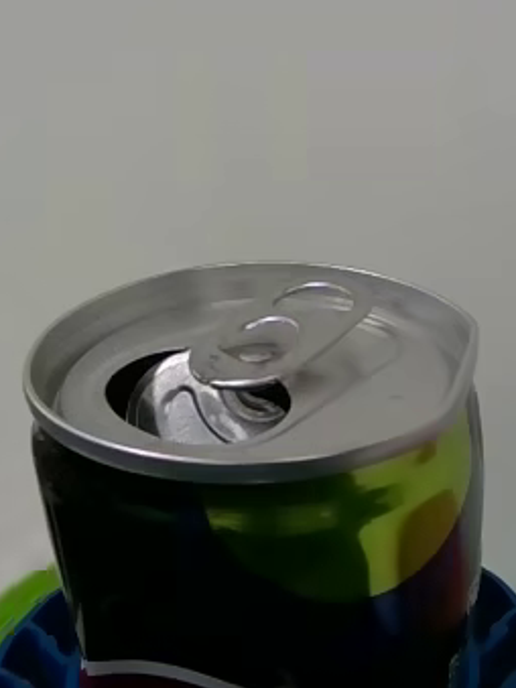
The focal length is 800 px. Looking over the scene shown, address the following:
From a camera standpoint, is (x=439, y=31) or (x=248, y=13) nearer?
(x=439, y=31)

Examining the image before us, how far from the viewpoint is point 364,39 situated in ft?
1.044

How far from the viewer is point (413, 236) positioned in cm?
33.2

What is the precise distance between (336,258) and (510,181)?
94mm

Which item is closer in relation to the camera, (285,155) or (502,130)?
(502,130)

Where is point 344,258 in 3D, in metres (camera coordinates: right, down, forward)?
(0.039, -0.039, 0.362)

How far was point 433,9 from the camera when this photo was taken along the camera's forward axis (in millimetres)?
294

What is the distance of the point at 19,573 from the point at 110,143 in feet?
1.507

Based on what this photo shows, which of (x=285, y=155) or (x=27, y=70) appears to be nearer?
(x=285, y=155)

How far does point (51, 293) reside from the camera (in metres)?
0.544

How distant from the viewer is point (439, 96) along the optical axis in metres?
0.303

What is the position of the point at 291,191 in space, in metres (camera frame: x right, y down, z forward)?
(0.016, -0.071, 0.370)

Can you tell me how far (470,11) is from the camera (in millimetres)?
284

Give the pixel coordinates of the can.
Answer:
(265, 575)

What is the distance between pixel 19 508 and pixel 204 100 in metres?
0.445

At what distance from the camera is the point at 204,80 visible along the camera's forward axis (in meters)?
0.386

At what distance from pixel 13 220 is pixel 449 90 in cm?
34.6

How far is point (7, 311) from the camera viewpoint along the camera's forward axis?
0.596m
